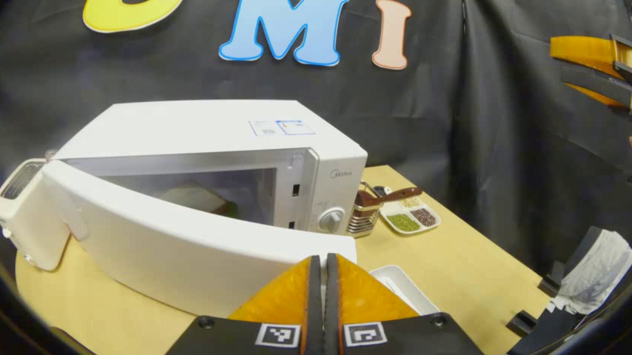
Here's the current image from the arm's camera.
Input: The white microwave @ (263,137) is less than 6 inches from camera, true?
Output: no
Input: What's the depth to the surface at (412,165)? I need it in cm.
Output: 92.8
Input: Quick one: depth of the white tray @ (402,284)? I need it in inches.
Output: 14.9
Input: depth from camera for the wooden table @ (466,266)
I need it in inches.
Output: 18.0
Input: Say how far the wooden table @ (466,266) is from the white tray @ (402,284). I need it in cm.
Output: 21.3
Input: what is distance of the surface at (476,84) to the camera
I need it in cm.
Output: 72.8
